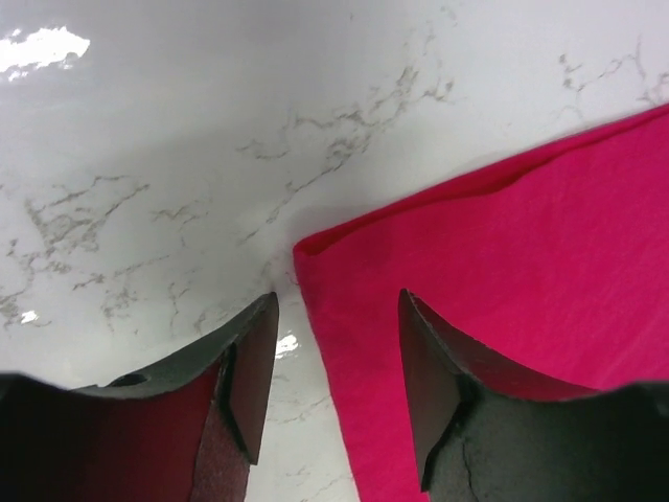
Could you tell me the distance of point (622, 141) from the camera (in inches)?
7.29

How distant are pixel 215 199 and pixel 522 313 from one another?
0.163 m

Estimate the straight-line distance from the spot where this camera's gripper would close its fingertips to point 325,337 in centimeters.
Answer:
2.5

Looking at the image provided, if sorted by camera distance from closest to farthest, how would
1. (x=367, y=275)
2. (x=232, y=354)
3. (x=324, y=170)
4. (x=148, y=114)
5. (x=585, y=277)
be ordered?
1. (x=232, y=354)
2. (x=148, y=114)
3. (x=324, y=170)
4. (x=367, y=275)
5. (x=585, y=277)

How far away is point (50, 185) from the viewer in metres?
0.111

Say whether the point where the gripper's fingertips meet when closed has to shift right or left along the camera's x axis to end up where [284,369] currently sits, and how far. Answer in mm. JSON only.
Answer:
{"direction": "left", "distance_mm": 21}

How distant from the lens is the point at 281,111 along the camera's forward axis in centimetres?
12.6

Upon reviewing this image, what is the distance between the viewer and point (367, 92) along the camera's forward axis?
134 mm

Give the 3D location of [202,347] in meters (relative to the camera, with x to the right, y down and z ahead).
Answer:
(-0.032, 0.022, 0.094)

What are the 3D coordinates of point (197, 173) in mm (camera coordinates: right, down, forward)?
(-44, -24, 124)

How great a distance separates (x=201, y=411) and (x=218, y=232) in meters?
0.075

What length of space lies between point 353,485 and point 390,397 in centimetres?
6.1

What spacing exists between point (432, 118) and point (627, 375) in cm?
25.8

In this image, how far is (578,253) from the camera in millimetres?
208

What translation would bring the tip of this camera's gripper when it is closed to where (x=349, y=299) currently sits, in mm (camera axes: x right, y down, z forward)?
(5, 0, 16)

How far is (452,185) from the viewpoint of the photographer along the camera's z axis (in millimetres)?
161

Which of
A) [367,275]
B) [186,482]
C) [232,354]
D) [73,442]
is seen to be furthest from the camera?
[367,275]

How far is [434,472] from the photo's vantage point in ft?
0.304

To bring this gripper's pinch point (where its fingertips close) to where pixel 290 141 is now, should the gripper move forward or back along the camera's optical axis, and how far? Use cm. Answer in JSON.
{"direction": "back", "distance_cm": 1.8}

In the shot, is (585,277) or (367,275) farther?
(585,277)

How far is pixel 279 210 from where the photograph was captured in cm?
13.9

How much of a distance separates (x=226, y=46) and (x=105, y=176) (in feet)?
0.164

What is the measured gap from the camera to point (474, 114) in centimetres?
15.2

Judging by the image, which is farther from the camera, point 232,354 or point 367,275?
point 367,275

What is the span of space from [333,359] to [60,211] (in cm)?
11.3

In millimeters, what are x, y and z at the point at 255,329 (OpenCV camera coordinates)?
(-23, 21, 111)

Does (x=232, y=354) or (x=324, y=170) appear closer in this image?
(x=232, y=354)
